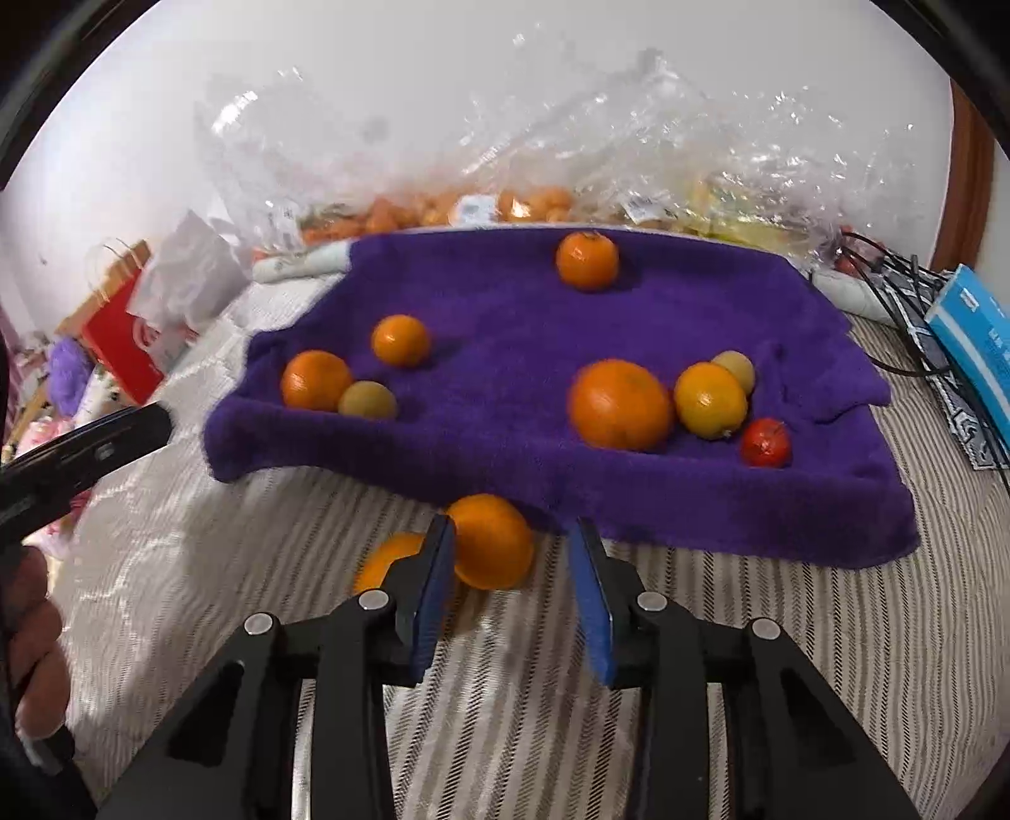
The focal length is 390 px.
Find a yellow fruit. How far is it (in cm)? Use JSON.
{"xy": [710, 400], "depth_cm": 15.0}
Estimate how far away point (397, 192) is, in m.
0.385
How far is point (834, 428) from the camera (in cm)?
14.2
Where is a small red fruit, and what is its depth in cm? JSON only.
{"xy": [766, 445], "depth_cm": 14.0}
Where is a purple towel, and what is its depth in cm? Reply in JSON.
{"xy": [499, 371], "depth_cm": 21.2}
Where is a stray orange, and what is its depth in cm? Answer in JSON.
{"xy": [618, 405], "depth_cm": 14.9}
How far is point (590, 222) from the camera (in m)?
0.292
